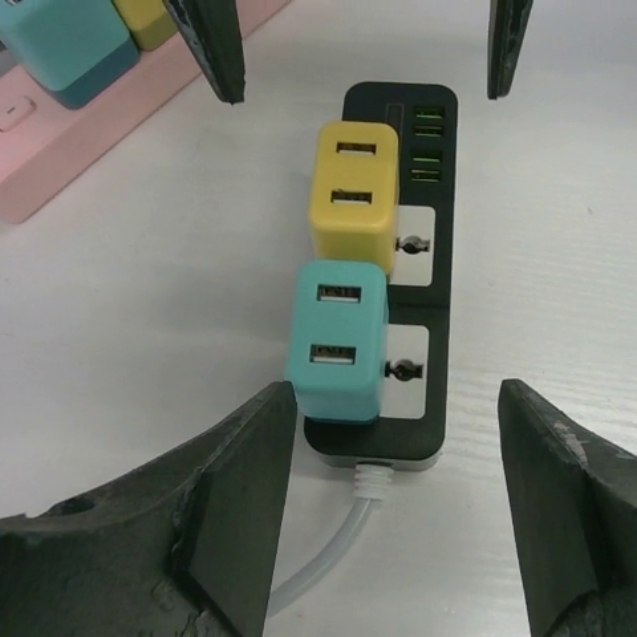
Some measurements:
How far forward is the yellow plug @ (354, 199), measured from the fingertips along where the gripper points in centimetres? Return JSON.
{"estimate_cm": 6.1}
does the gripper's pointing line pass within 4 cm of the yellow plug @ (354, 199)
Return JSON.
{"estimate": true}
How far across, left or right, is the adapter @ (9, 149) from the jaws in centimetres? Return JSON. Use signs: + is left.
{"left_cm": 16.3}
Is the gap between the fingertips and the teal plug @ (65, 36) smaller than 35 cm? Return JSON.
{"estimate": true}
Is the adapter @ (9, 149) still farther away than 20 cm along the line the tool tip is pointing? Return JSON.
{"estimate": false}
